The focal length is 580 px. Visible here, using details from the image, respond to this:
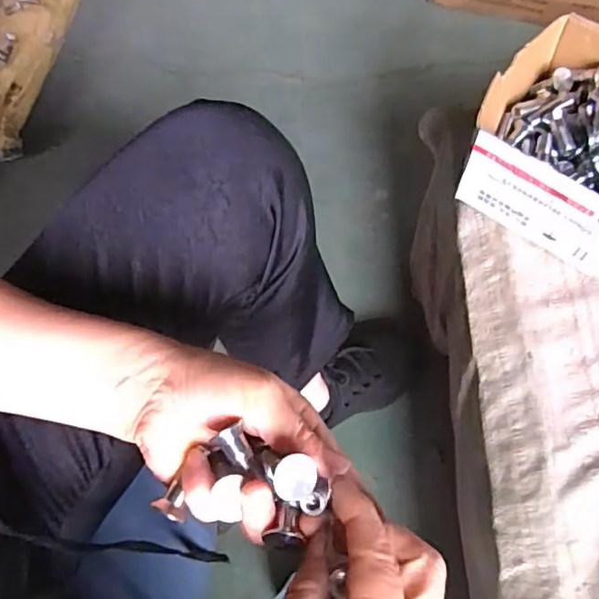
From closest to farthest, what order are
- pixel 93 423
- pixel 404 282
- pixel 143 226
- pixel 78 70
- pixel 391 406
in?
pixel 93 423 < pixel 143 226 < pixel 391 406 < pixel 404 282 < pixel 78 70

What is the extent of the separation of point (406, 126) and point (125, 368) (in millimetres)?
776

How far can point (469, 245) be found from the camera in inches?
18.61

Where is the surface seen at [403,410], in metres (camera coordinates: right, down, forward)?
(0.127, 0.136, 0.706)

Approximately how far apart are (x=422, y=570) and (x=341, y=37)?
99.5cm

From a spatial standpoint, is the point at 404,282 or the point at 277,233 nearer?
the point at 277,233

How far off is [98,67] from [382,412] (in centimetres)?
74.8

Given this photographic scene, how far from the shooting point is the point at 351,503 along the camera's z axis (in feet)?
0.792

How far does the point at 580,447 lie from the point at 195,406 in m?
0.271

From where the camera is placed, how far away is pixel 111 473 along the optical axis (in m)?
0.454

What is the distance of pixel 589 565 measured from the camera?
14.19 inches

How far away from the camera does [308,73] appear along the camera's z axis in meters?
1.019

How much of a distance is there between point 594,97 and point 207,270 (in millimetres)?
318

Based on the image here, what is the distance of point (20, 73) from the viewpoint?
38.75 inches

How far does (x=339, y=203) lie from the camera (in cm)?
88.2

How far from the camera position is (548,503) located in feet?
1.221

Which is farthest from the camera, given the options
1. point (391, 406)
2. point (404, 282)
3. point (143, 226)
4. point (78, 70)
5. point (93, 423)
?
point (78, 70)

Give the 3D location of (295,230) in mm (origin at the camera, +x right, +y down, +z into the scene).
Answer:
(-3, -48, 406)

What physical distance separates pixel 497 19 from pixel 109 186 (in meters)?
0.859

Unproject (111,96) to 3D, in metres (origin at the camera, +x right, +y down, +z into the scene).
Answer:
(-0.307, -0.331, 0.944)

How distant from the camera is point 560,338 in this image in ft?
1.399

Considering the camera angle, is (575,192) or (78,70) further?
(78,70)
